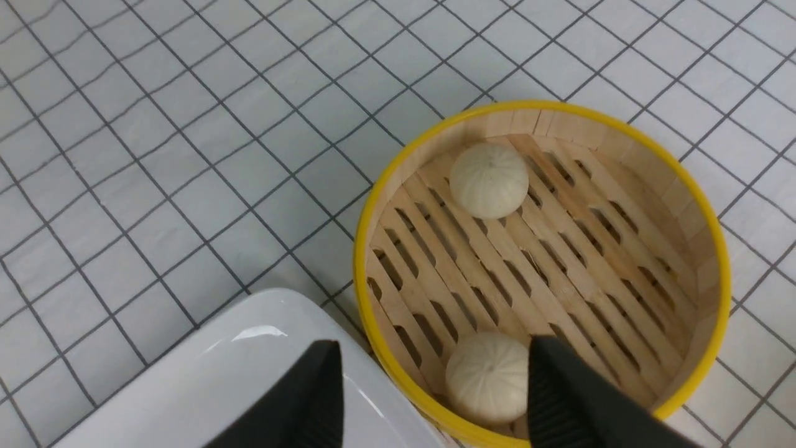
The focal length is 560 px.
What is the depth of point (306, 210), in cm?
43.0
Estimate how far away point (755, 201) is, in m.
0.412
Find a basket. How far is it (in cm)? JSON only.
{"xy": [595, 269], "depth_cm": 36.9}
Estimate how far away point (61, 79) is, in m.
0.498
